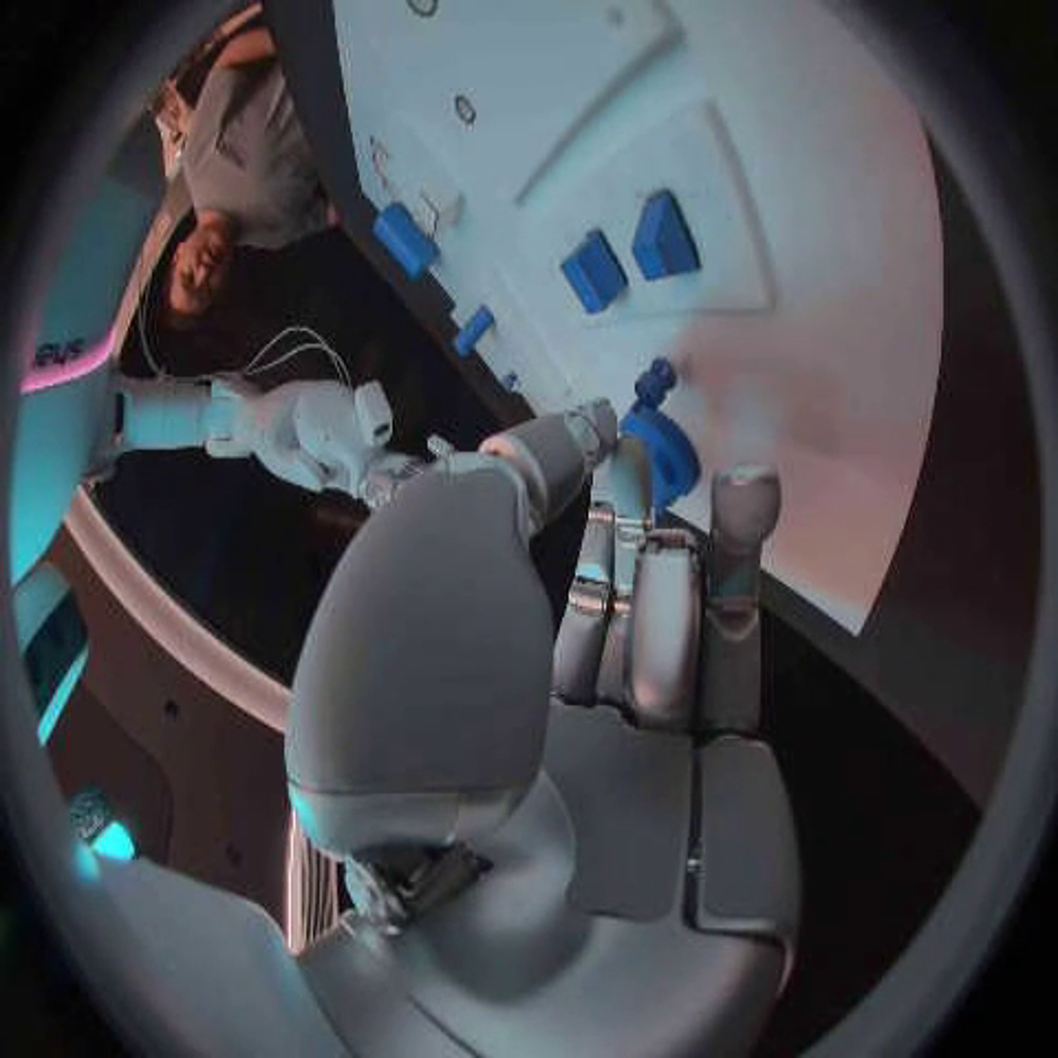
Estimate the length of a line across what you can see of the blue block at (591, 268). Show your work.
Real span ≈ 2.1 cm
Edge pixels: (580, 248), (612, 303)
Span in pixels = √((612 - 580)² + (303 - 248)²) = 64 px
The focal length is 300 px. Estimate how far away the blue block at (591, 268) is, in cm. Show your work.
Depth = focal length · real span / span in pixels = 300 · 2.1 / 64 = 9.8 cm
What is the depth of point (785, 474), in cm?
10.7
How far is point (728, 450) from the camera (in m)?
0.131
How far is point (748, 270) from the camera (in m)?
0.060
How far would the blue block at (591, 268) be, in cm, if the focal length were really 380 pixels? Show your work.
Depth = focal length · real span / span in pixels = 380 · 2.1 / 64 = 12.5 cm
